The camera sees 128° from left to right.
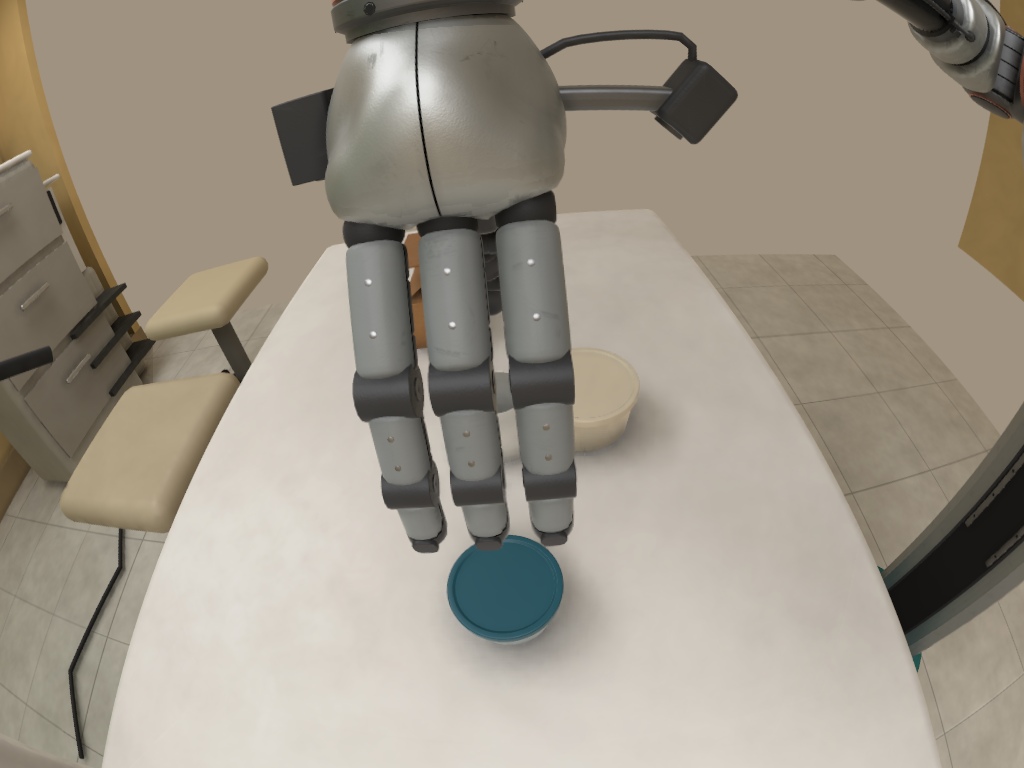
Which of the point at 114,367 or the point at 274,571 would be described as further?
the point at 114,367

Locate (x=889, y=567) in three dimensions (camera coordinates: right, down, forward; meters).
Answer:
(0.830, 0.404, 0.707)

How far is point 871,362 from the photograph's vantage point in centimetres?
170.5

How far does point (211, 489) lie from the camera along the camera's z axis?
50.7cm

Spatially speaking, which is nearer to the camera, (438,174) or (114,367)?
(438,174)

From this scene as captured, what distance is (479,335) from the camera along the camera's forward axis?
12.6 cm

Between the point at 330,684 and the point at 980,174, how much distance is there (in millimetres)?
5024

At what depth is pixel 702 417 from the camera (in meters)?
0.522

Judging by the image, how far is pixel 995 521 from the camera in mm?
415

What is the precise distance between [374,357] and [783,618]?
0.413 meters

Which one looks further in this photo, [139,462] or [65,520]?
[65,520]

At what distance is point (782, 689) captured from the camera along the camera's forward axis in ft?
0.913

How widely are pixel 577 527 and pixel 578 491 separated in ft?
0.144

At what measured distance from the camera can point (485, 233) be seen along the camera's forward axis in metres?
0.206

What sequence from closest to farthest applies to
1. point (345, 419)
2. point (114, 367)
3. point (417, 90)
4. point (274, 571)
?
point (417, 90)
point (274, 571)
point (345, 419)
point (114, 367)

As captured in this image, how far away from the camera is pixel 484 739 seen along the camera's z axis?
288 mm

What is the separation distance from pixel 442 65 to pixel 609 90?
5.6 cm

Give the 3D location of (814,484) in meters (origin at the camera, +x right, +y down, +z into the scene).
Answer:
(0.338, 0.112, 0.426)

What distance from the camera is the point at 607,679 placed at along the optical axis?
31.7 cm

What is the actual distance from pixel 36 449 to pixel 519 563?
2.656m

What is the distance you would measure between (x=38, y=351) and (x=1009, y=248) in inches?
204.58

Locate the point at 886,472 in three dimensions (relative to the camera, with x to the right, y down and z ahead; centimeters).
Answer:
(138.4, 32.7, 127.2)

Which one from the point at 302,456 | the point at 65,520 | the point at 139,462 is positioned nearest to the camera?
the point at 302,456
